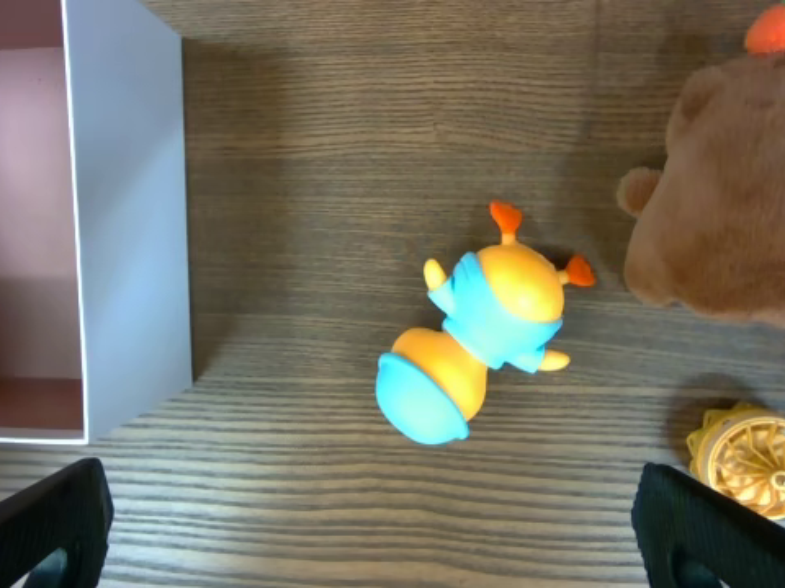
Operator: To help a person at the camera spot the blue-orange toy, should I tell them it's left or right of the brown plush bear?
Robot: Left.
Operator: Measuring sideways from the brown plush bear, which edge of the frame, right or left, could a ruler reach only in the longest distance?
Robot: Left.
